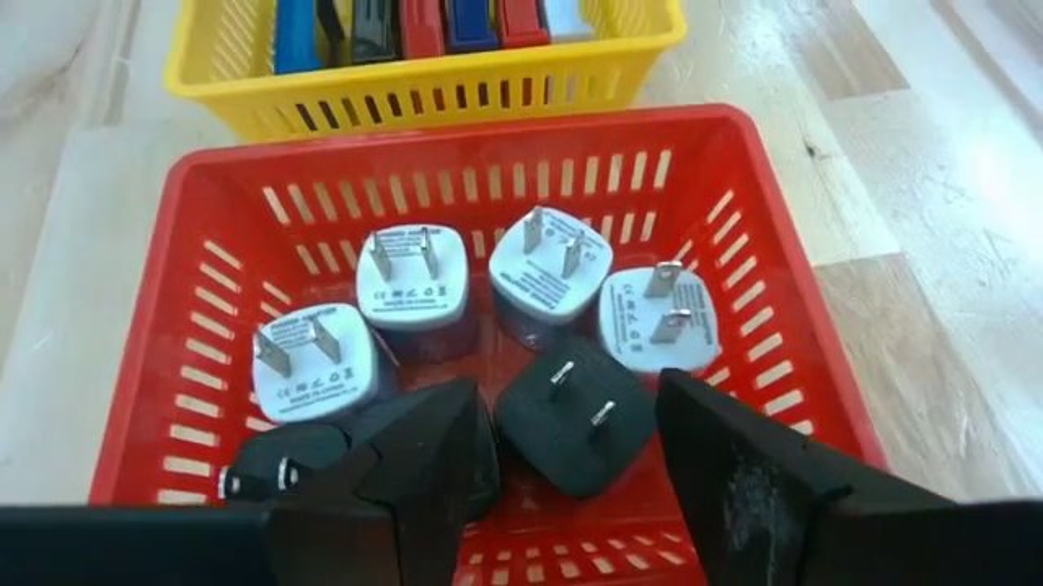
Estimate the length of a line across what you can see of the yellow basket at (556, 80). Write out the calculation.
Physical size ≈ 14.2 cm
Opposite edges: (167, 70), (647, 70)
Size in the image = 647 - 167 = 480 px
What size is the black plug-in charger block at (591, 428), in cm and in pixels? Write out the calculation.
Physical size ≈ 3.2 cm
Opposite edges: (529, 366), (628, 465)
Size in the image = sqrt((628 - 529)^2 + (465 - 366)^2) = 140 px
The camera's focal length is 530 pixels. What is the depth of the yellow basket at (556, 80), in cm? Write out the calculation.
Depth = focal length * physical size / size in the image = 530 * 14.2 / 480 = 15.7 cm
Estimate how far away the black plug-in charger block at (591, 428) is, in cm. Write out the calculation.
Depth = focal length * physical size / size in the image = 530 * 3.2 / 140 = 12.1 cm
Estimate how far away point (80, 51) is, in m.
0.239
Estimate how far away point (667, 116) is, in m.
0.145
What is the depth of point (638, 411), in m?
0.123
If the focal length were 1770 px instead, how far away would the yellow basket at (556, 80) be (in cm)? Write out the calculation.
Depth = focal length * physical size / size in the image = 1770 * 14.2 / 480 = 52.4 cm
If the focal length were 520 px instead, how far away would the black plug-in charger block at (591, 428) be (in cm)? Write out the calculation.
Depth = focal length * physical size / size in the image = 520 * 3.2 / 140 = 11.9 cm
